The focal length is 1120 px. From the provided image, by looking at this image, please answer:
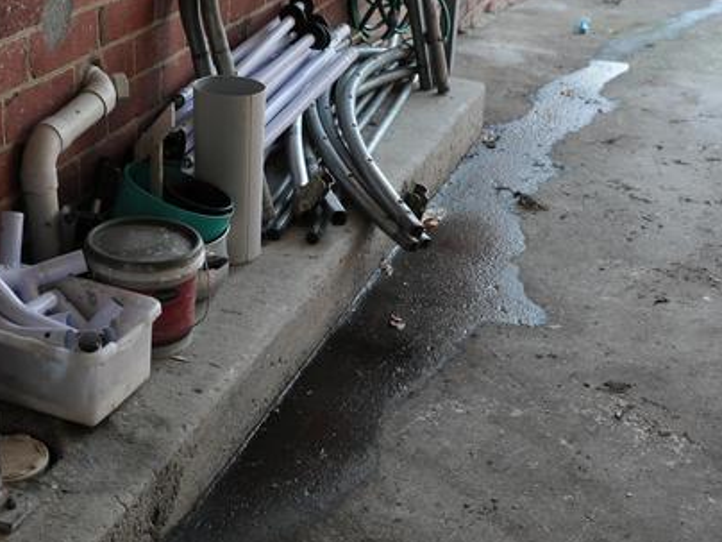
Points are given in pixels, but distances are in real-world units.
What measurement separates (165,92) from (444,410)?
1189 millimetres

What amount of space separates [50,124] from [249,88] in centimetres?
57

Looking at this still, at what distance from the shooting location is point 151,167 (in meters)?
2.75

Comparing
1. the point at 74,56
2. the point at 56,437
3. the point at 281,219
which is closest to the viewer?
the point at 56,437

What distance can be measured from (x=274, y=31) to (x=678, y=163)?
1730mm

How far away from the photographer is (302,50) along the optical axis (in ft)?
12.0

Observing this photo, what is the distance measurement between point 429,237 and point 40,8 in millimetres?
1593

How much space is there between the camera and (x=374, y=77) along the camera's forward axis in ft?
13.5

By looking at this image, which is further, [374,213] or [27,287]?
[374,213]

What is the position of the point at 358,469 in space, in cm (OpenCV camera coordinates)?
(-1, 44, 250)

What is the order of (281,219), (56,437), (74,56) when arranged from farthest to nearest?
(281,219), (74,56), (56,437)

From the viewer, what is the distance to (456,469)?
252 centimetres

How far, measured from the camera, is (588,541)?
7.60 feet

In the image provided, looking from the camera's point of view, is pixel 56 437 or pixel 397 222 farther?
pixel 397 222

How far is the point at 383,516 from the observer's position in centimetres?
235

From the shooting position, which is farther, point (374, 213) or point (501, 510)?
point (374, 213)

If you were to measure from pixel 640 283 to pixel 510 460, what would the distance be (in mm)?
1080

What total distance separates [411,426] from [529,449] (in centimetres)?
28

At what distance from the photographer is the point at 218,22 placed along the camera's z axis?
3.04 metres

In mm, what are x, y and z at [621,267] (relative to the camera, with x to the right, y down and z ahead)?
(807, -11, 3523)

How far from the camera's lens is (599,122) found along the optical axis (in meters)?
4.82

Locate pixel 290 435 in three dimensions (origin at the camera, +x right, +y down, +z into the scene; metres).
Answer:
(-0.17, 0.39, 2.62)

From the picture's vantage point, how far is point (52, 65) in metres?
2.55
